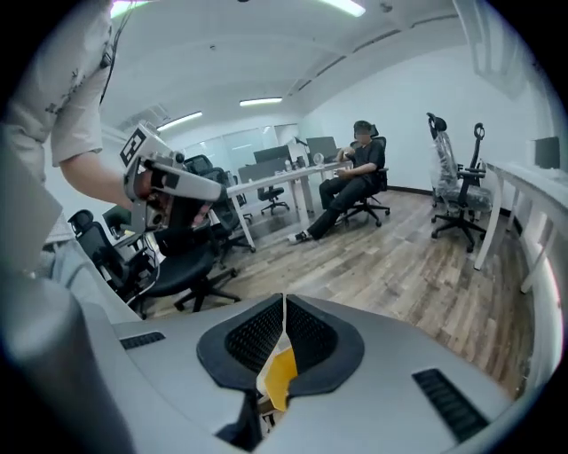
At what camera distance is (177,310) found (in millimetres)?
897

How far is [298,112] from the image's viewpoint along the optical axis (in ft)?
12.013

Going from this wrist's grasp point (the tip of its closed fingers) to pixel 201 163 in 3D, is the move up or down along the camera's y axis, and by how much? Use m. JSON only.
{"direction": "up", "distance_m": 0.640}

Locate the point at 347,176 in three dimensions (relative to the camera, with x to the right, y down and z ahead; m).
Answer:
(0.678, -0.574, 1.336)

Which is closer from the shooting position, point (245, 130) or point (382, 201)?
point (382, 201)

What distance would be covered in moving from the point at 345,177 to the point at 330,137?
1.234 meters

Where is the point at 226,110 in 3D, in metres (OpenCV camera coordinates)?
(-1.683, -3.436, 2.937)

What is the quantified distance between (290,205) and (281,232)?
1326 mm

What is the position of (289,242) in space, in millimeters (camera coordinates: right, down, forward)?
(53, 153, 1562)

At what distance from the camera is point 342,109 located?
8.045 feet

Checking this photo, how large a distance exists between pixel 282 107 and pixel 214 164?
111.57 inches

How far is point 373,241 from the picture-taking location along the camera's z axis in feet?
3.828

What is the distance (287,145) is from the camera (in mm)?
2003

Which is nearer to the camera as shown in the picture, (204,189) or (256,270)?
(204,189)

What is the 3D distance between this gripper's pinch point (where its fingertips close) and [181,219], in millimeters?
202

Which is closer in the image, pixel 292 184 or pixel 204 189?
pixel 204 189

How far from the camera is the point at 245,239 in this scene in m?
1.790

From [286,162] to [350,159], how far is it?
90.1cm

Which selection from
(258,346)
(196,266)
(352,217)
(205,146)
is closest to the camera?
(258,346)

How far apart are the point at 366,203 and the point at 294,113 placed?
13.562 feet

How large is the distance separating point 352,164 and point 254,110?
356.8 cm

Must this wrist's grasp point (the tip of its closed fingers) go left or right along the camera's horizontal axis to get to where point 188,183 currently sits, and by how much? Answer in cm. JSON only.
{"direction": "left", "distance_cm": 11.6}

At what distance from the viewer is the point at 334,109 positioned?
2.637 meters

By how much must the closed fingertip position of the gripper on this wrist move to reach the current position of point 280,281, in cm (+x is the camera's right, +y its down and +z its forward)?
(-3.5, 36.6, 93.3)

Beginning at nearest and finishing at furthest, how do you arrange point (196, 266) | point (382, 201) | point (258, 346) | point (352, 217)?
point (258, 346)
point (196, 266)
point (352, 217)
point (382, 201)

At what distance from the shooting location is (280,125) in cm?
368.3

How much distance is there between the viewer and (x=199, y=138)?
2.988 metres
